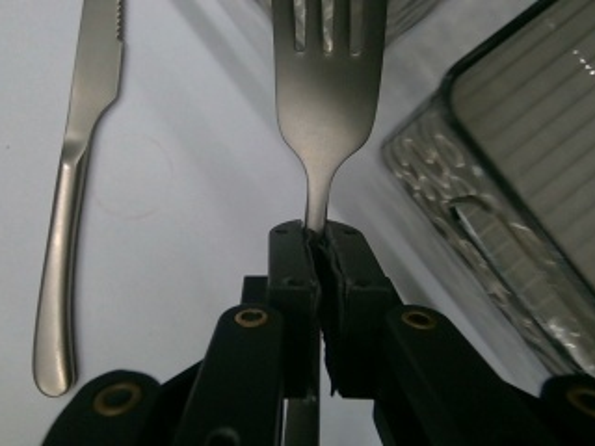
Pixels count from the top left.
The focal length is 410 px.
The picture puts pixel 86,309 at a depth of 18.0 cm.
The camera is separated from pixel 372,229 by 18.4 cm.
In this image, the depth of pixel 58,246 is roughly 17.7 cm.
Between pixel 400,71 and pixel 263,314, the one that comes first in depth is pixel 263,314.
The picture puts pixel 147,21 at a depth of 18.1 cm.
